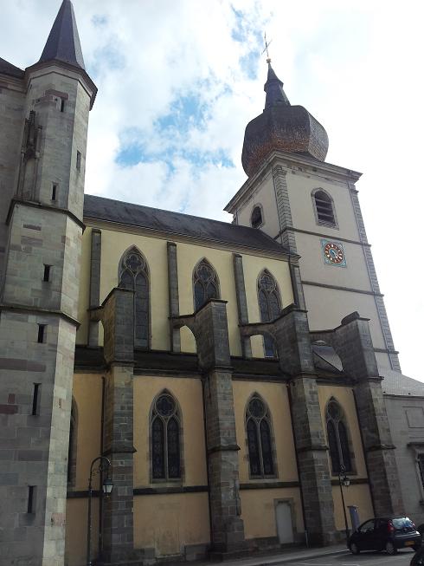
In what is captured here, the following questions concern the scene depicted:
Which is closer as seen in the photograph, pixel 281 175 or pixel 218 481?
pixel 218 481

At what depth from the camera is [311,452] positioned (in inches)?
712

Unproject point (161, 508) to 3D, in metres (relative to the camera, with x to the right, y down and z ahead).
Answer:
(-1.54, 6.84, 15.84)

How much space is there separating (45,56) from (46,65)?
0.71 meters

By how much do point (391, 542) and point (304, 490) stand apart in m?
4.11

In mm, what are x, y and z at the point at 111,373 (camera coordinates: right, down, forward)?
(-3107, 2773, 16062)

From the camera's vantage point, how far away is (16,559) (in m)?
10.6

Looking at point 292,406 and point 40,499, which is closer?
point 40,499

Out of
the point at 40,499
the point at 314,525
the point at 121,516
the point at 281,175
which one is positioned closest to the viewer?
the point at 40,499

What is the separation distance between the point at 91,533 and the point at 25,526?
165 inches

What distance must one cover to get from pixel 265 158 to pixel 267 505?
70.0ft

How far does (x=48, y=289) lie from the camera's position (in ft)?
44.4

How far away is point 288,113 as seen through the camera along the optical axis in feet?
109

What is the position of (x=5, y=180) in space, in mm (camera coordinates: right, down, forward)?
(-6292, -3113, 15891)

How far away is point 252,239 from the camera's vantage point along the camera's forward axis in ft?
94.6

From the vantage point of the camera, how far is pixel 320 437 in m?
18.5

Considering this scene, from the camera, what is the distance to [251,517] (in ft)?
56.2

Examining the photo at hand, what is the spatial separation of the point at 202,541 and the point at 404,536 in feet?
19.4

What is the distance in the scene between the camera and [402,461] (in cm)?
2127

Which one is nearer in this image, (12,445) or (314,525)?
(12,445)

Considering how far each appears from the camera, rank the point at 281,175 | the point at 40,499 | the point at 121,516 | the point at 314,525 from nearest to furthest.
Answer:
the point at 40,499, the point at 121,516, the point at 314,525, the point at 281,175

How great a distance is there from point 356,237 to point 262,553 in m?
20.9

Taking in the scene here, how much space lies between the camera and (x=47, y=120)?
1595 cm
